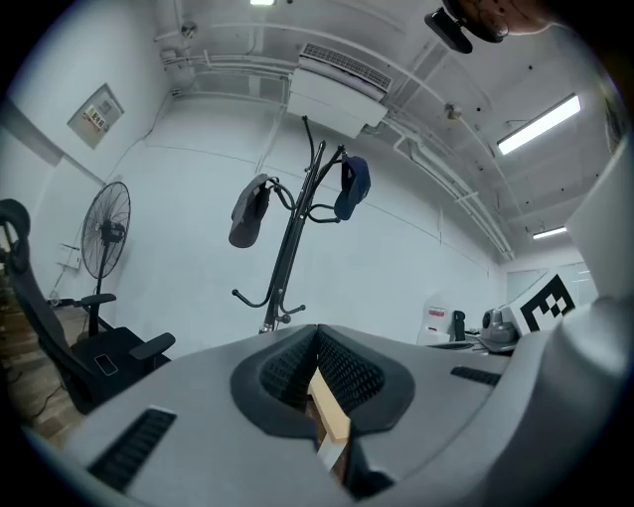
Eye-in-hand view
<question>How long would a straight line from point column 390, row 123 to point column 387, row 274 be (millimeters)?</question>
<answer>1777 millimeters</answer>
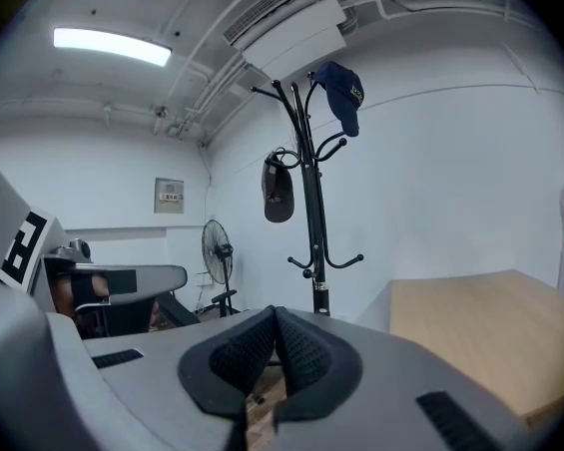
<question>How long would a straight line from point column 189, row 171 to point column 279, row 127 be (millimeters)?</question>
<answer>1830 millimeters</answer>
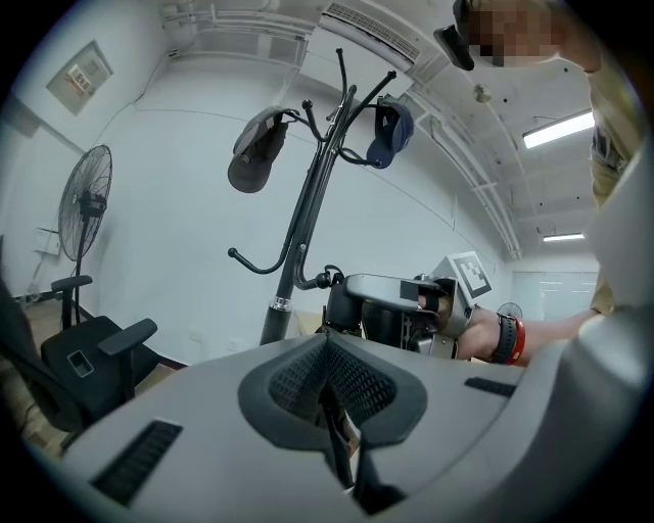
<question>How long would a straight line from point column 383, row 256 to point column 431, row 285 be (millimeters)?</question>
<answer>1395 millimeters</answer>
